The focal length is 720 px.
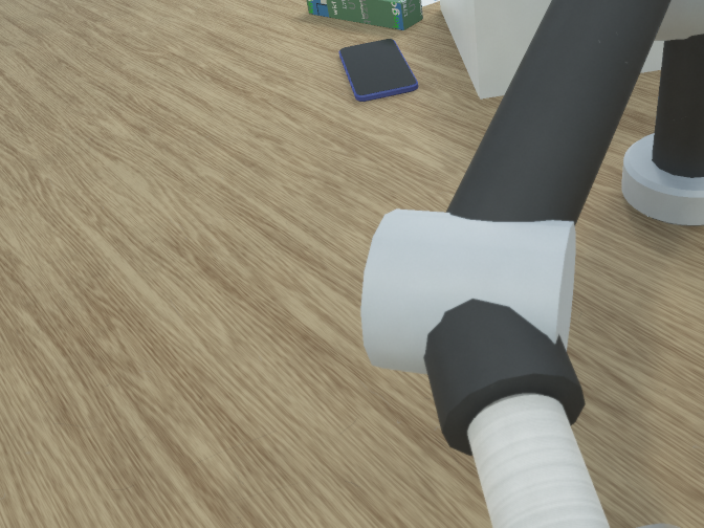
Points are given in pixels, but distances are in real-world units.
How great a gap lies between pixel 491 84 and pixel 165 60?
1.639 feet

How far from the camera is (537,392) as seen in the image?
29.5 cm

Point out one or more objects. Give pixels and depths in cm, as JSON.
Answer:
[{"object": "phone", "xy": [377, 70], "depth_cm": 89.3}]

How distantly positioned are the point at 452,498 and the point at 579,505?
6.90 inches

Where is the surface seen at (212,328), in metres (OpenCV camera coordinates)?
(-0.110, 0.051, 0.579)

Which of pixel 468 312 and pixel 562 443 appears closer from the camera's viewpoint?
pixel 562 443

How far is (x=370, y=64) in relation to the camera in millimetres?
911

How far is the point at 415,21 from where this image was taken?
1.014 metres

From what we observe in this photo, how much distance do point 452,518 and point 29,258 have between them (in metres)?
0.485

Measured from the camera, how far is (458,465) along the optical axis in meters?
0.440

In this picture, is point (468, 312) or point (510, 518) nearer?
point (510, 518)

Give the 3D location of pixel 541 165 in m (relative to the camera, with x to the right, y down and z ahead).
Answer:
(0.092, -0.048, 0.346)

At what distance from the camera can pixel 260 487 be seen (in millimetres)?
454

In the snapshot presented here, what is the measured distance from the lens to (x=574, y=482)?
0.868 ft

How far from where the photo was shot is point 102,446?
0.502 metres

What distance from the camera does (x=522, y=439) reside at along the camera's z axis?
10.90 inches

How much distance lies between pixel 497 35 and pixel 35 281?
51.9 cm
